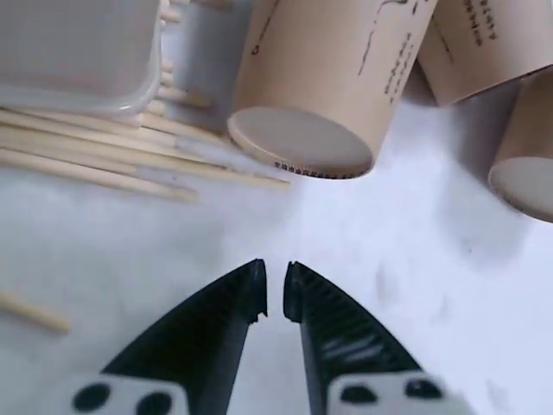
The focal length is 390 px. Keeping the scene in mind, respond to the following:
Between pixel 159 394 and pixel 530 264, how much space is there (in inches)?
7.94

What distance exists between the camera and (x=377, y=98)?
11.9 cm

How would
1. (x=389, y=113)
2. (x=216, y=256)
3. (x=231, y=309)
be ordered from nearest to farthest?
(x=231, y=309) < (x=389, y=113) < (x=216, y=256)

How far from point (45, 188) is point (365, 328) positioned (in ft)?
0.383

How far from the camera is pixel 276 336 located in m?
0.153

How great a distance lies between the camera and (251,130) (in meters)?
0.137

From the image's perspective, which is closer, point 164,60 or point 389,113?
point 389,113

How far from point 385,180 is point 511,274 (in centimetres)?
8.3

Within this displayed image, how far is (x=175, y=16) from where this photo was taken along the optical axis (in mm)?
161

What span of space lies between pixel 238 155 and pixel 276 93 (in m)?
0.051

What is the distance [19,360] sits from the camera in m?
0.124

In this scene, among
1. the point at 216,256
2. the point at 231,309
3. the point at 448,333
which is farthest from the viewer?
the point at 448,333

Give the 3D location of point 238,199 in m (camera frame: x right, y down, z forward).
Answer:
(-0.019, -0.003, 0.159)

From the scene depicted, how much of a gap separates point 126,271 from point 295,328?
0.068 m

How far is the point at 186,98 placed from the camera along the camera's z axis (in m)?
0.156

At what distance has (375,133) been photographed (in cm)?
12.2

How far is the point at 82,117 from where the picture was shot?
0.137 m

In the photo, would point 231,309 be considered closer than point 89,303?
Yes

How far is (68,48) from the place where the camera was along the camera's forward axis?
10.5 centimetres

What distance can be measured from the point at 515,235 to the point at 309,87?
0.511ft

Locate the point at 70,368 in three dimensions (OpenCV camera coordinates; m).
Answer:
(-0.071, 0.053, 0.128)

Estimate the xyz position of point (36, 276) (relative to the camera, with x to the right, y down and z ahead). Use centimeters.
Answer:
(-8.3, 2.3, 13.0)
